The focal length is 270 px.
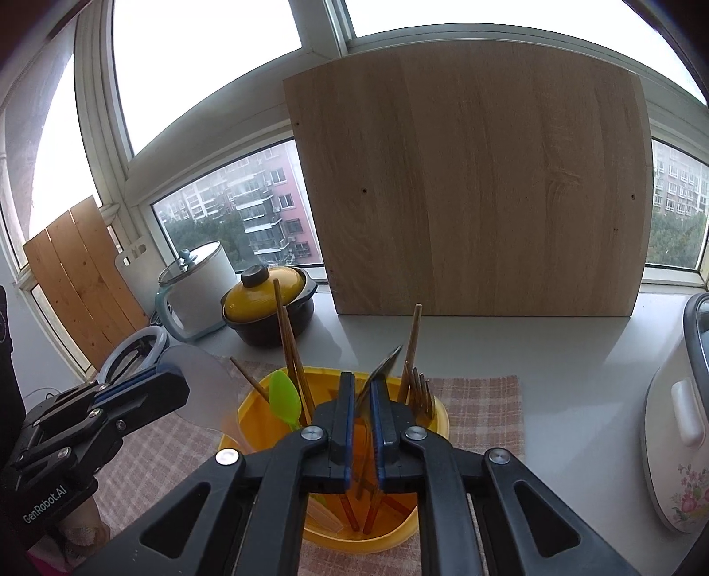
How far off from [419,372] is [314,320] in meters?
0.225

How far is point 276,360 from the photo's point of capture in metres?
0.426

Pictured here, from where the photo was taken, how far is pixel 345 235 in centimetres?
40.4

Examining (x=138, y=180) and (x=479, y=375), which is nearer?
(x=479, y=375)

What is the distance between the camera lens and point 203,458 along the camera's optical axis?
29.3cm

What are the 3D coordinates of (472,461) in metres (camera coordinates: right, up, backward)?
(0.033, -0.043, -0.063)

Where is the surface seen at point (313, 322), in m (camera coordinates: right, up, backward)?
(-0.078, -0.026, -0.487)

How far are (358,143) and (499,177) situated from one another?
0.191m

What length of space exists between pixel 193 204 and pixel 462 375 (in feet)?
2.398

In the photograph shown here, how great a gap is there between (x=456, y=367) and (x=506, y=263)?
163 millimetres

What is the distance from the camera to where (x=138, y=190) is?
52.2 cm

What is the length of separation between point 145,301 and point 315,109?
72.8 centimetres

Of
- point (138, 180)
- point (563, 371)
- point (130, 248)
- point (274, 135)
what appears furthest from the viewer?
point (130, 248)

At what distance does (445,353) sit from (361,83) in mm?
389

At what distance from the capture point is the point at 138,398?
0.086m

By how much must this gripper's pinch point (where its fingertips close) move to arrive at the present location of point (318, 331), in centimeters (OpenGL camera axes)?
(-6.7, -0.4, -33.5)

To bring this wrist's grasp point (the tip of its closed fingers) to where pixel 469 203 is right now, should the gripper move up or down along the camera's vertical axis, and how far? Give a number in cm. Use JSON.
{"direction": "up", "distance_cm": 17.4}

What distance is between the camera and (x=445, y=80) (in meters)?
0.238

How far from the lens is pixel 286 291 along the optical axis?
16.72 inches

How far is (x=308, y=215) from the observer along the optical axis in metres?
0.546

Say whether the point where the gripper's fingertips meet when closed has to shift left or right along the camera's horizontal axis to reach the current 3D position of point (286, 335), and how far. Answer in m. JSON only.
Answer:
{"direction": "left", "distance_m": 0.053}

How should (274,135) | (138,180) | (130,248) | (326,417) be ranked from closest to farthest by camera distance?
1. (326,417)
2. (274,135)
3. (138,180)
4. (130,248)

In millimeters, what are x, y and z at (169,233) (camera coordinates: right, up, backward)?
(-589, 234, -688)

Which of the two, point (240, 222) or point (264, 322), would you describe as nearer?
point (264, 322)

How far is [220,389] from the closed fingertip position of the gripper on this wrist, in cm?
6.9

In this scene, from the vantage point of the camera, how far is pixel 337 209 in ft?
1.266

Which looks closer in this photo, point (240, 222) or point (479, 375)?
point (479, 375)
